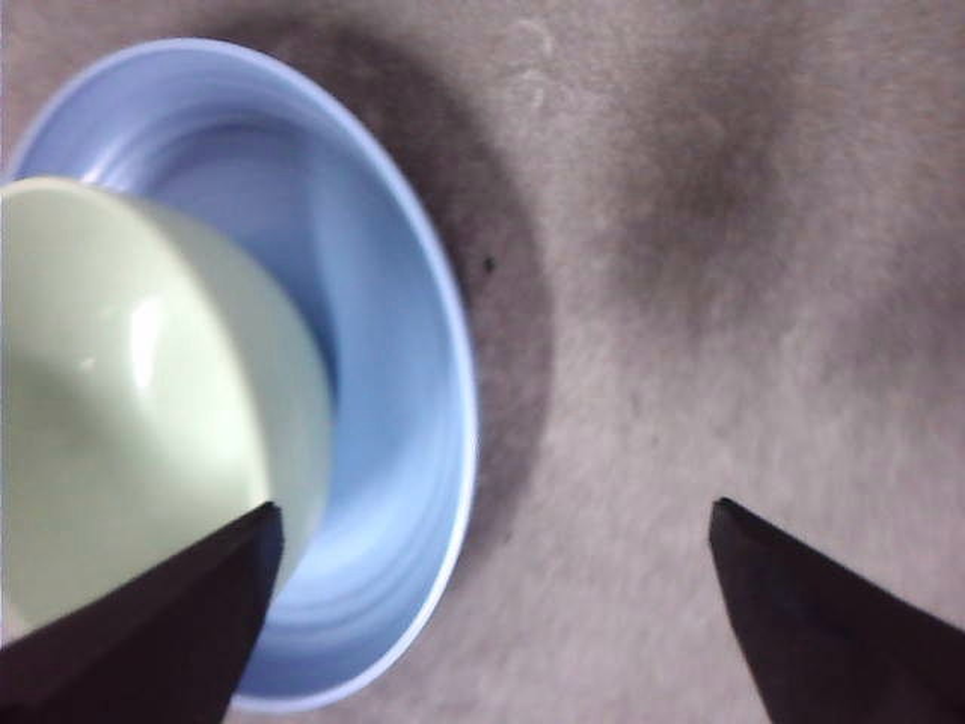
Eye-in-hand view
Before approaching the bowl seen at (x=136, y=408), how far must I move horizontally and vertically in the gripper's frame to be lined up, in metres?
left 0.125 metres, down 0.030 metres
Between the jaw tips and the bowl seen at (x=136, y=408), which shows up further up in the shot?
the bowl seen at (x=136, y=408)
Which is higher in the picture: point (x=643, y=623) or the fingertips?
the fingertips
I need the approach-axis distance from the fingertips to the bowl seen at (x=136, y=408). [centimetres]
11.2 centimetres
